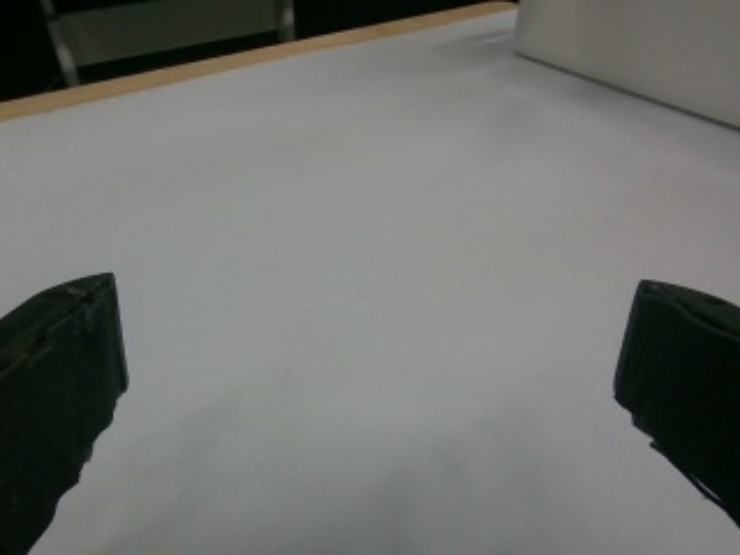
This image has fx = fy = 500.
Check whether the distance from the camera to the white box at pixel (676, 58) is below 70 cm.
yes
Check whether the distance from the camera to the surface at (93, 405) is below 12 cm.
yes
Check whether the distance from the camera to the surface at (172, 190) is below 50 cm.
yes
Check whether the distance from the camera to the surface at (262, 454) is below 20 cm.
yes
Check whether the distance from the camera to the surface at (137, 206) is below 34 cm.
yes
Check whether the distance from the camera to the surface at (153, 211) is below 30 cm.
yes
